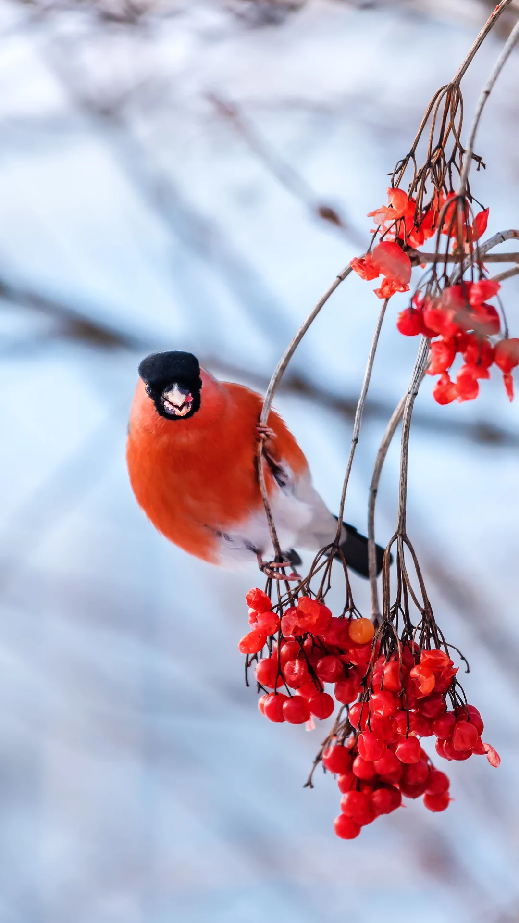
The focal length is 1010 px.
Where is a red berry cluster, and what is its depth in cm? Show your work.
Pixel: (367, 704)
Opposite edges: (246, 598), (449, 796)
Size in pixels = √((449 - 246)² + (796 - 598)²) = 284 px
Actual size ≈ 11.5 cm
Depth = focal length × actual size / size in pixels = 1010 × 11.5 / 284 = 40.9 cm
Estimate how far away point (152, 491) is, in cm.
53.9
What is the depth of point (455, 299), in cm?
33.0
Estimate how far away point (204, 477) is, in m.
0.521
